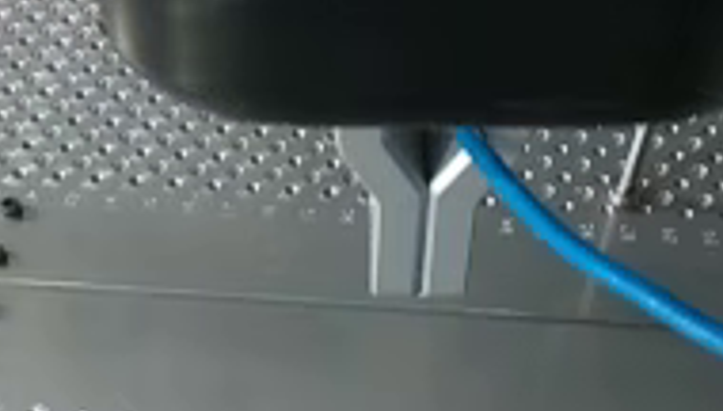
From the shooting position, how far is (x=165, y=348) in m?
0.522

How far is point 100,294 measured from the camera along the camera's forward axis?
0.540 metres

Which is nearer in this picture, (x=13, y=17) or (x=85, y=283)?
(x=85, y=283)

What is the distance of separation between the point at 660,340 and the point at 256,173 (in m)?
0.215

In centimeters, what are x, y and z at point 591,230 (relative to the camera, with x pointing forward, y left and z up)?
(57.8, -11.4, -1.2)

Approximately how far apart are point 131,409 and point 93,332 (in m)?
0.045

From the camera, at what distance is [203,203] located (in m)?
0.579

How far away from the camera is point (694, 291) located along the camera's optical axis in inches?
21.89

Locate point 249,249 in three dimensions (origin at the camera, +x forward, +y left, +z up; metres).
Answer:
(0.562, 0.055, -0.021)

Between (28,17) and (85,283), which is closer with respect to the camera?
(85,283)

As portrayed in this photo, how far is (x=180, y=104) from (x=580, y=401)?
0.265m

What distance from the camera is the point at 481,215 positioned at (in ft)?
1.916

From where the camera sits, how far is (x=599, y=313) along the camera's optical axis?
545mm

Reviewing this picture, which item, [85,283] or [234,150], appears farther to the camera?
[234,150]

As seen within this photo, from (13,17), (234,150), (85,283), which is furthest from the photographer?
(13,17)

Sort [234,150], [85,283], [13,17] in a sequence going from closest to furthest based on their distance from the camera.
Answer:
[85,283] → [234,150] → [13,17]

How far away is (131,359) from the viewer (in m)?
0.517

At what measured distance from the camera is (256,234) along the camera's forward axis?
0.568 metres

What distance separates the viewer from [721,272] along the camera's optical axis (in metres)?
0.565

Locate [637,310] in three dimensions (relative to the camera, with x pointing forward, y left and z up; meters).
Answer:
(0.548, -0.130, -0.049)

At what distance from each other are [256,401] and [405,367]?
0.069 m

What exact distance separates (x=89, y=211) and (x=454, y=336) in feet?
0.630

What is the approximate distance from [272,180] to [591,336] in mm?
178
